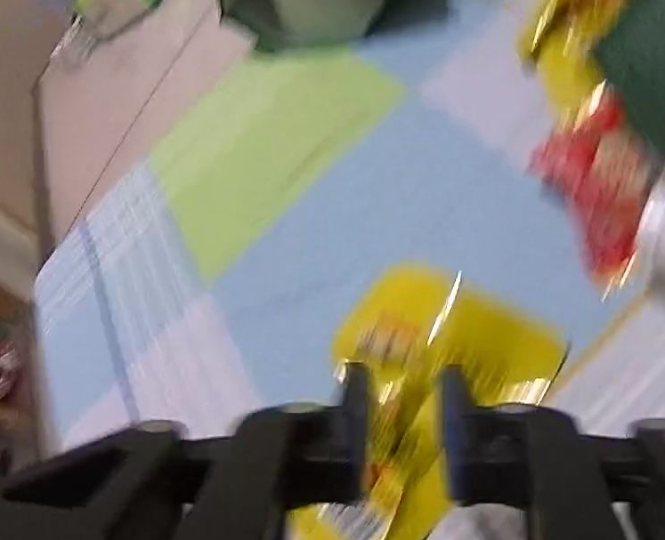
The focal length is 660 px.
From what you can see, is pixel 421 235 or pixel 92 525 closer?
pixel 92 525

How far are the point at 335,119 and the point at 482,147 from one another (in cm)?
10.1

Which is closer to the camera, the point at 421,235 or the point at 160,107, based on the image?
the point at 421,235

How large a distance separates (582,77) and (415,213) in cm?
9.1

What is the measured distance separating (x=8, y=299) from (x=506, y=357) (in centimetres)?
117.2

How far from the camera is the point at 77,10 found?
67.7 centimetres

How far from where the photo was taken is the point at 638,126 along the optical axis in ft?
0.684

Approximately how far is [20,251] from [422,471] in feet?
4.341

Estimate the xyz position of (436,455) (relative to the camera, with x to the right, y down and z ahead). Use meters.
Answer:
(0.033, 0.061, 0.211)

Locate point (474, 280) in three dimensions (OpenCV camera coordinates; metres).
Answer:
(0.053, 0.004, 0.248)

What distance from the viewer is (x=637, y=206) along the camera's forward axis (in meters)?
0.201

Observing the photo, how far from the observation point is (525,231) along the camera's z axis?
245 millimetres

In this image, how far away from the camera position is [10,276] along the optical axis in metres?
1.226

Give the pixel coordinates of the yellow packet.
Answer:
(441, 355)

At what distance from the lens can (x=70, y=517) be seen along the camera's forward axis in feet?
0.228

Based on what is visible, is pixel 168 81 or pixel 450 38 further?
pixel 168 81

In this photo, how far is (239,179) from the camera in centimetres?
37.5

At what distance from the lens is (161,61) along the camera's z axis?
1.857ft
